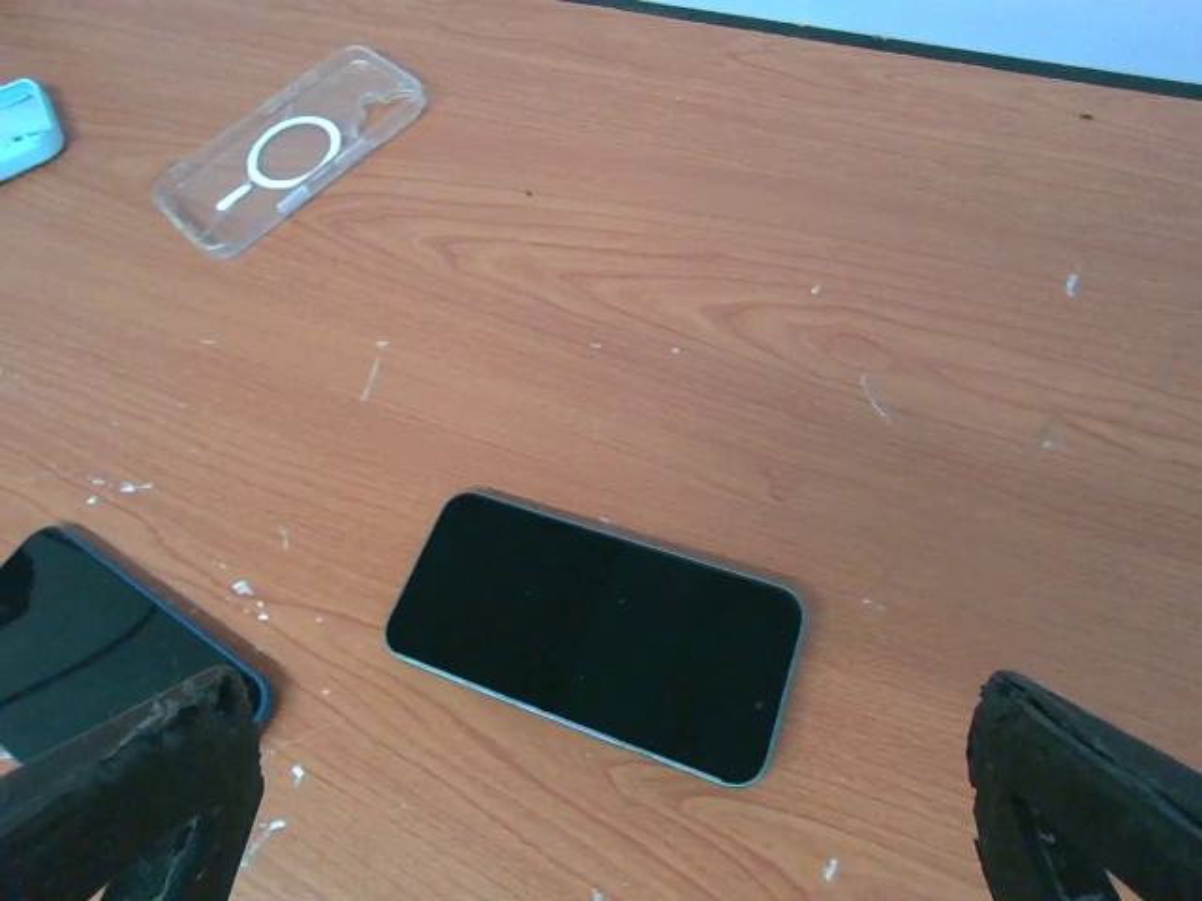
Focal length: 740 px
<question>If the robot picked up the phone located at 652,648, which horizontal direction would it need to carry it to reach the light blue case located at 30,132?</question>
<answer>left</answer>
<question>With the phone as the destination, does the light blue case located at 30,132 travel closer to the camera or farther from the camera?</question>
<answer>closer</answer>
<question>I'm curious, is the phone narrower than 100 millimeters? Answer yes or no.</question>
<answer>yes</answer>
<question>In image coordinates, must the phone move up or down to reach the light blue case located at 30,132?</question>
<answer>up</answer>
